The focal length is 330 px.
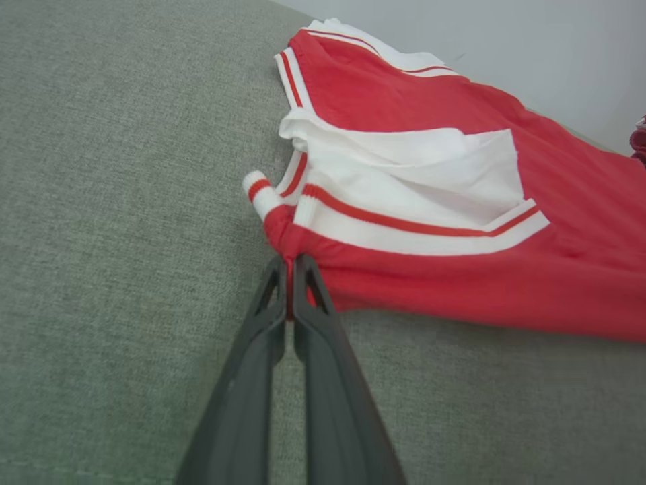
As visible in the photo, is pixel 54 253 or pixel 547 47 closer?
pixel 54 253

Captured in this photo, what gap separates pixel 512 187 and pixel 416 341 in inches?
3.67

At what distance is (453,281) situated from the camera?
142mm

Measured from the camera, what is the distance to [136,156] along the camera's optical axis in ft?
0.425

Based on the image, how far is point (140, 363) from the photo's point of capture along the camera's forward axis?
4.07 inches

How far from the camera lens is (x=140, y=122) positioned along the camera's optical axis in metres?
0.140

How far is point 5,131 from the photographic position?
0.113 m

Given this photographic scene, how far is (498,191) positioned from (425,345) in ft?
0.274

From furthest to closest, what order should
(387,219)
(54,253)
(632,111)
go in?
(632,111) > (387,219) > (54,253)

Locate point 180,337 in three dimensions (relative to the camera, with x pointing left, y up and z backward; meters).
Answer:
(0.050, -0.033, -0.110)

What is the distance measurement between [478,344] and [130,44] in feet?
0.790

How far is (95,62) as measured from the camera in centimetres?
15.1

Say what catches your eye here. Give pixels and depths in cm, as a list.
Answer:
- garment [461,202]: 16.3 cm

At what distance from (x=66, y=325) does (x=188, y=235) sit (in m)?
0.049

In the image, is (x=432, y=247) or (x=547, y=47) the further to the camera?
(x=547, y=47)

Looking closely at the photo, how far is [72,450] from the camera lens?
0.086 meters

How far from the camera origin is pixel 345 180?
143 millimetres

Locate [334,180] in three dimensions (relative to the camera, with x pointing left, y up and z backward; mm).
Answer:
(-4, 26, -139)
